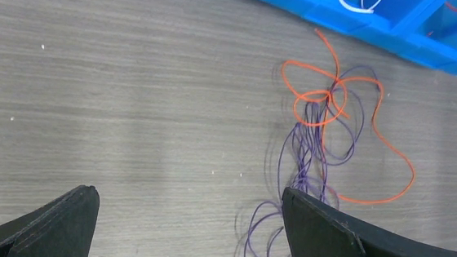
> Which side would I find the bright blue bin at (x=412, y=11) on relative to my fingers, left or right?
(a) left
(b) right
(b)
